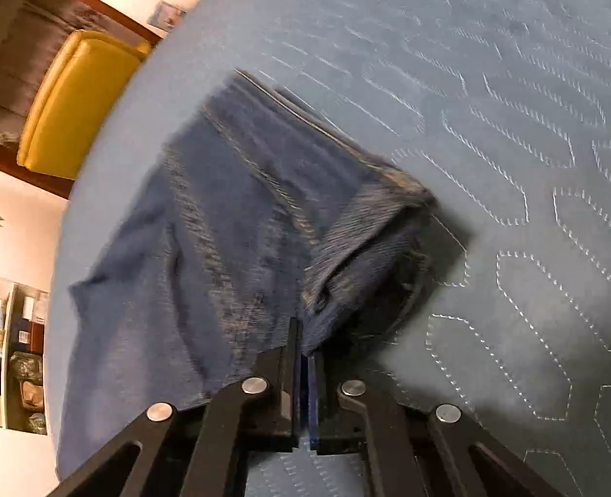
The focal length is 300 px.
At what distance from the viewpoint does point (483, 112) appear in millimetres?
116

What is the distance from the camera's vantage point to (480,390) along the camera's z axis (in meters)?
0.08

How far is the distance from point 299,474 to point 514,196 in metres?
0.15

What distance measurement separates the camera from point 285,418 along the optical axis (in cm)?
6.8

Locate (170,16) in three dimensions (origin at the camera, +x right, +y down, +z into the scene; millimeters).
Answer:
(-874, -1507, 1369)

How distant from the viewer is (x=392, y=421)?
2.42 inches

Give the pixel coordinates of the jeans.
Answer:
[225,242]

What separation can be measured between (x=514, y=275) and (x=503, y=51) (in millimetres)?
134

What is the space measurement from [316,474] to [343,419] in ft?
0.21

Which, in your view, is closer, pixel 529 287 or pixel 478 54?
pixel 529 287

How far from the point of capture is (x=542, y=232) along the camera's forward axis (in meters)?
0.09

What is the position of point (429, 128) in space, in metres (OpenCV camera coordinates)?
(0.061, -0.059, 0.131)

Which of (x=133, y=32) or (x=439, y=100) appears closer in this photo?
(x=439, y=100)

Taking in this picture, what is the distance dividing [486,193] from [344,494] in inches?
5.42

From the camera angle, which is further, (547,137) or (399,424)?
(547,137)

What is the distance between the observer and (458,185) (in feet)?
0.37

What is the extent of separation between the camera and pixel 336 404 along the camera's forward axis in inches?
2.94

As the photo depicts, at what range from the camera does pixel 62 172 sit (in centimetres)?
124.3
